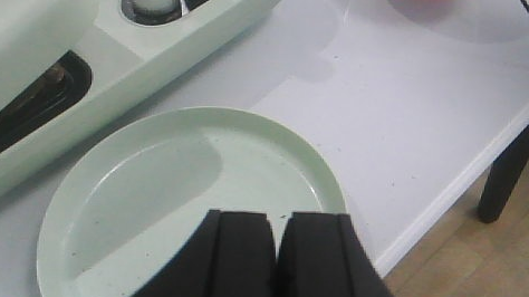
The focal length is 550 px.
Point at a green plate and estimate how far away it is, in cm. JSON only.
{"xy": [178, 185], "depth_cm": 36.7}
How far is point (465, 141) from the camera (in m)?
0.400
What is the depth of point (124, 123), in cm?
40.4
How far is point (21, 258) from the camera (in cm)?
33.9
